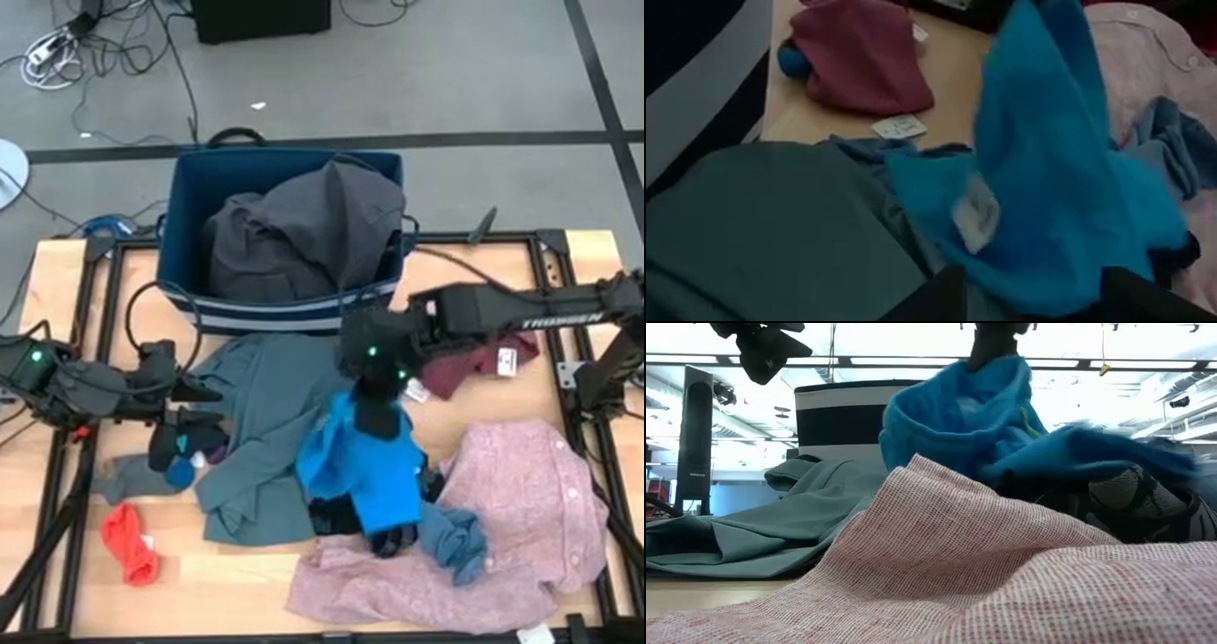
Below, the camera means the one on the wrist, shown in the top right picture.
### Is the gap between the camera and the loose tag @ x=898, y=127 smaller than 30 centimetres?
no

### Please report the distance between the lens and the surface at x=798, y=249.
24.7 centimetres

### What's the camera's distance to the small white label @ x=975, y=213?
28.7 centimetres

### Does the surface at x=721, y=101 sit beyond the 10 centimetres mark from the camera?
yes

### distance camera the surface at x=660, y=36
23.0 centimetres

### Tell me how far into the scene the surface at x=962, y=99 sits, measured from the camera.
54.9 centimetres

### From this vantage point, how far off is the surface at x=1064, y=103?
24.0 centimetres

